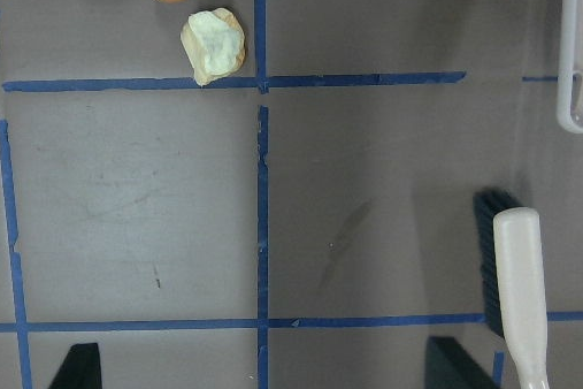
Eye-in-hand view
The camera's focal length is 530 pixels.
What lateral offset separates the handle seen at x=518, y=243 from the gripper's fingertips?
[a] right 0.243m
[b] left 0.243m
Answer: a
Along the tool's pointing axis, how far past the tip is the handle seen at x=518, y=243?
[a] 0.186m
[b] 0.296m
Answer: b
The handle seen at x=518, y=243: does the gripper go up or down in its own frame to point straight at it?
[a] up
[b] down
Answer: b
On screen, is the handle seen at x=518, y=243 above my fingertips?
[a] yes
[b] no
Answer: a
